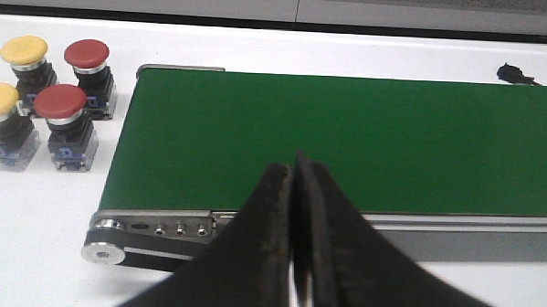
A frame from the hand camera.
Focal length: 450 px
<question>Would the yellow button located at <23, 50> be too far away for the gripper fingertips to reach if they can move at most 240 mm in a straight line?</question>
<answer>yes</answer>
<question>is the red button located at <86, 54> right of my fingertips?</question>
<answer>no</answer>
